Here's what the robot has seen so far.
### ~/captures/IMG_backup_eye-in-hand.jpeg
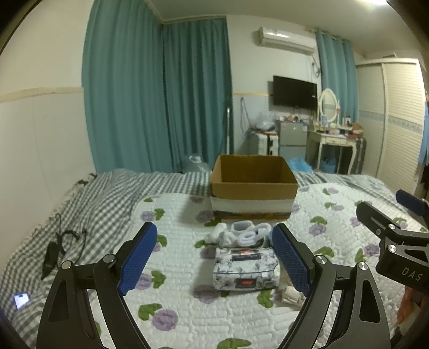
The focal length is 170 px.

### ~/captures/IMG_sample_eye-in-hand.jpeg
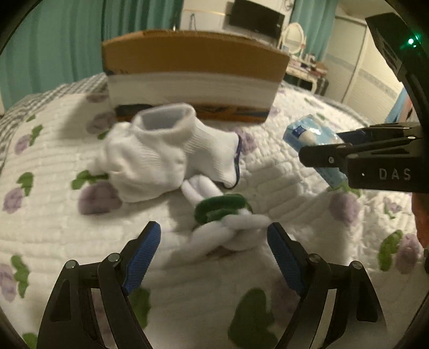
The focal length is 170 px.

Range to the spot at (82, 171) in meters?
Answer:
I'd say 0.13 m.
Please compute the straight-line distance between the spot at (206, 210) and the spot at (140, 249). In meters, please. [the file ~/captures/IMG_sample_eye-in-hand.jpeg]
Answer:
Roughly 0.05 m.
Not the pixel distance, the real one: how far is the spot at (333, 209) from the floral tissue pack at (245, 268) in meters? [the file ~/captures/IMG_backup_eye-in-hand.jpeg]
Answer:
I'd say 0.32 m.
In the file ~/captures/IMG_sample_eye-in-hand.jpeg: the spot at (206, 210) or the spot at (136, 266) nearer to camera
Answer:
The nearer one is the spot at (136, 266).
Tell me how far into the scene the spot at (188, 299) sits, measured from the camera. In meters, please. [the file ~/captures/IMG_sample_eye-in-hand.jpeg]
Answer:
Estimated at 0.09 m.
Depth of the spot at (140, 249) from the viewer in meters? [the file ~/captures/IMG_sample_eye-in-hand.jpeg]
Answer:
Estimated at 0.08 m.
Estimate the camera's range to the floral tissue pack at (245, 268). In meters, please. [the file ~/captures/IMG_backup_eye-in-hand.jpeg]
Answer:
The camera is 0.24 m from the floral tissue pack at (245, 268).
